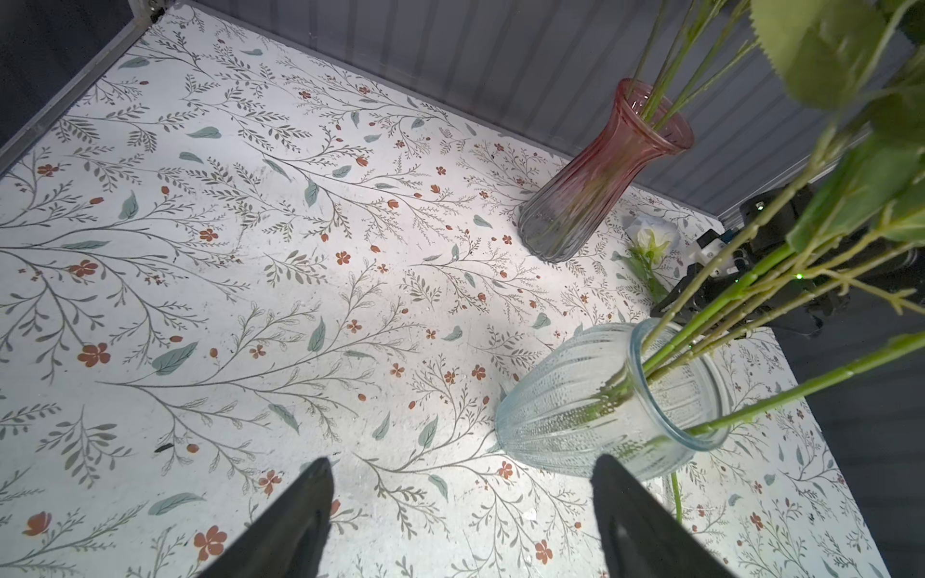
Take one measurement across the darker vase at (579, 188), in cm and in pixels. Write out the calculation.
True size ~ 20.2 cm
Endpoints: (525, 244), (645, 123)
Apparent size = sqrt((645 - 525)**2 + (244 - 123)**2) = 170 px
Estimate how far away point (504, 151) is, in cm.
58.2
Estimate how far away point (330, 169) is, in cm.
41.9
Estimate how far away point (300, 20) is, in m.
0.510
